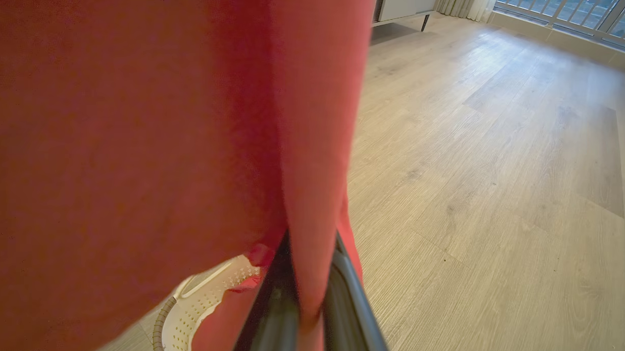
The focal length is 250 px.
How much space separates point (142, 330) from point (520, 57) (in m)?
2.889

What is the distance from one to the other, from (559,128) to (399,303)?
135.6 centimetres

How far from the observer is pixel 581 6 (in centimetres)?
245.9

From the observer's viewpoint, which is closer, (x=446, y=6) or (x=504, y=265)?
(x=504, y=265)

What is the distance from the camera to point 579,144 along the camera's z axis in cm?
117.3

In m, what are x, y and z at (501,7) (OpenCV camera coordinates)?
(2.129, -1.900, 2.802)

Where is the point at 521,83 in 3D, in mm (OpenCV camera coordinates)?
(1364, -599, 1641)

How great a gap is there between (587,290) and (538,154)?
0.631 m

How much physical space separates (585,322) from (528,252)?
0.640 ft

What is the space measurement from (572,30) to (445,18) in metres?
1.268

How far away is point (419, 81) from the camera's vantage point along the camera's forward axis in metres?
1.496

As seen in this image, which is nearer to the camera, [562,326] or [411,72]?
[562,326]

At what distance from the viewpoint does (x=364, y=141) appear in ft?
3.352

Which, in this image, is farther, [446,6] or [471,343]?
[446,6]

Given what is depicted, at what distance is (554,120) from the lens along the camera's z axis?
4.344ft

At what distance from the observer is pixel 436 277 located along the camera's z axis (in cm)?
64.2

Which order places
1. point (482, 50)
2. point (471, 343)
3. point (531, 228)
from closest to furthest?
point (471, 343)
point (531, 228)
point (482, 50)

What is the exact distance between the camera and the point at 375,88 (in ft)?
4.510

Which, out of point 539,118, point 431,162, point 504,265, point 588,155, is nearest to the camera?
point 504,265

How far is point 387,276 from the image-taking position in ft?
2.073

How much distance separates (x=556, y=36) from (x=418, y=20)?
1.413 meters

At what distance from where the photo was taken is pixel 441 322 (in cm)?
56.6

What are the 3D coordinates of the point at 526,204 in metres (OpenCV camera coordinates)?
(0.722, 0.099, 0.856)
